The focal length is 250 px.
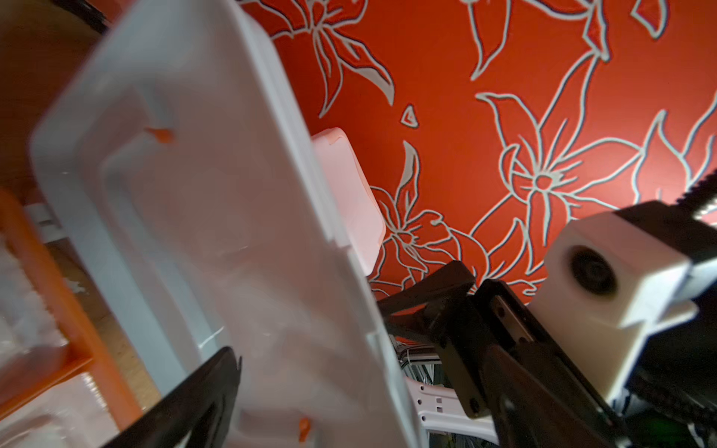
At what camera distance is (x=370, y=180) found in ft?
1.900

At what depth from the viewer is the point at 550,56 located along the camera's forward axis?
398 mm

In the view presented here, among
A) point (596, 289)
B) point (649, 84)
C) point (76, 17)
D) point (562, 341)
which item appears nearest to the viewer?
point (596, 289)

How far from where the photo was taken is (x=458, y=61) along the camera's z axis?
441mm

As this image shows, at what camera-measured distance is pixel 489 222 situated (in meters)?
0.534

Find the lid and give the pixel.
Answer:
(202, 233)

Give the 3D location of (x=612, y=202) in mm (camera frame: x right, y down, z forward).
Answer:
(451, -23, 452)

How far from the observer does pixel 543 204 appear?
48.7cm

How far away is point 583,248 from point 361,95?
479 mm

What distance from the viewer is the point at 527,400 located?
70 millimetres

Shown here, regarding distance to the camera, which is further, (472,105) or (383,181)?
(383,181)

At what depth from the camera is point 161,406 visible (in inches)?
2.58

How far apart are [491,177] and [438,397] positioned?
1.238 feet

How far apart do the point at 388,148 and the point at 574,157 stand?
1.087 feet

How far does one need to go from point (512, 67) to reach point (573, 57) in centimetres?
8.4

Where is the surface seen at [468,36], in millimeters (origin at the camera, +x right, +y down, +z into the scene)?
(178, -285, 422)

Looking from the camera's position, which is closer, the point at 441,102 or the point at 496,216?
the point at 441,102

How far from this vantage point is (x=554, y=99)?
1.369ft
